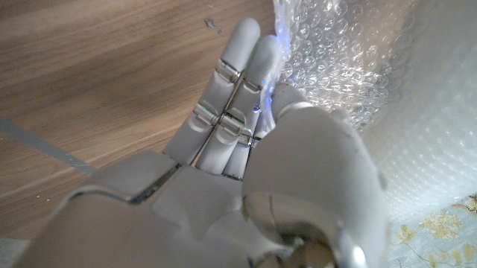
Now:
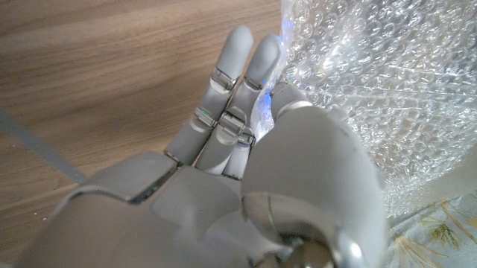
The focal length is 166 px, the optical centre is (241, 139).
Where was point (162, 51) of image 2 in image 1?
[137, 35]
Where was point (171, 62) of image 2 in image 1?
[147, 46]
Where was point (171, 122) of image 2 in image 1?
[155, 104]
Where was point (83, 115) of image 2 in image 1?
[66, 105]
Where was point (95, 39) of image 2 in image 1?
[63, 27]
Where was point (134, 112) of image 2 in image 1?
[117, 98]
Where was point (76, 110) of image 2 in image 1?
[57, 100]
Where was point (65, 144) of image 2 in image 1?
[53, 133]
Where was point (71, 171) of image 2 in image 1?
[65, 157]
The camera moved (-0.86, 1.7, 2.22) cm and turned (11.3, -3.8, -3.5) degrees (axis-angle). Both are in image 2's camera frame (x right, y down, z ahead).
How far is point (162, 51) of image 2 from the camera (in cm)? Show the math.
Match in image 1: (137, 35)
Lens distortion: small, but non-square pixels can throw off triangulation
Depth ≈ 18.7 cm
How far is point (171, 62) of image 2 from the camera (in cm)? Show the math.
Match in image 1: (147, 46)
Lens distortion: small, but non-square pixels can throw off triangulation
Depth ≈ 19.7 cm
